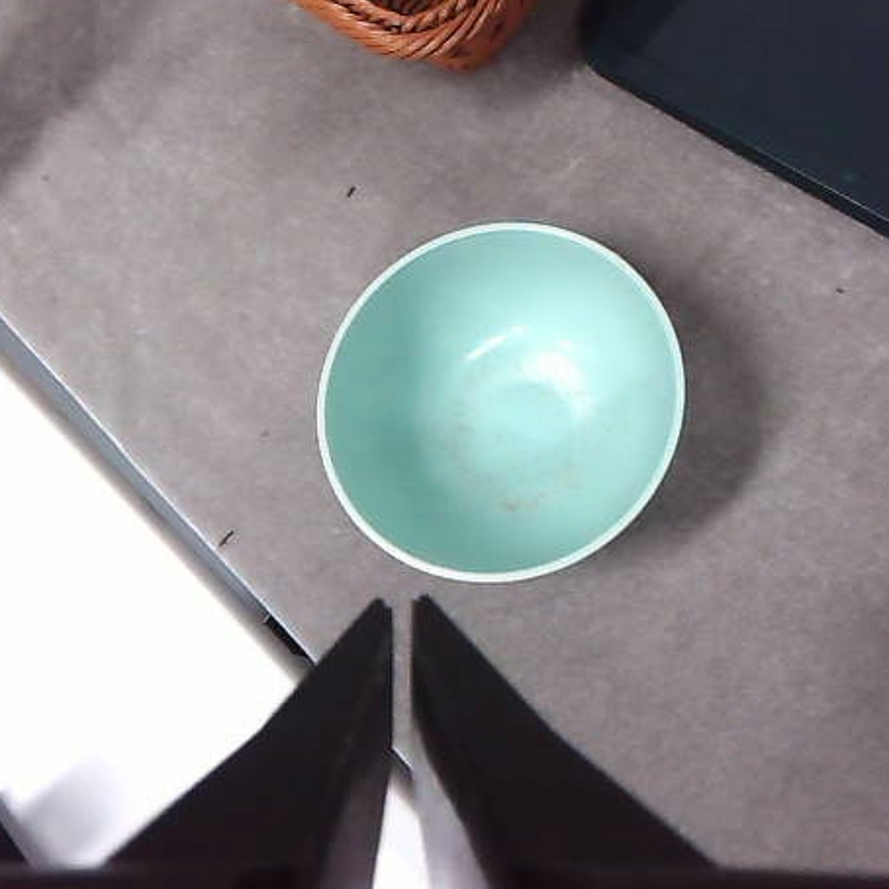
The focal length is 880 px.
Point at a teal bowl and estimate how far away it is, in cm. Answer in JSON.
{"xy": [500, 400], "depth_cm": 33.6}
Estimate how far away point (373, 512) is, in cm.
29.8
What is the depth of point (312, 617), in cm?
34.3
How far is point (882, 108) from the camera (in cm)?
31.5
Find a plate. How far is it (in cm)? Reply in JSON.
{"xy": [852, 87], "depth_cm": 32.0}
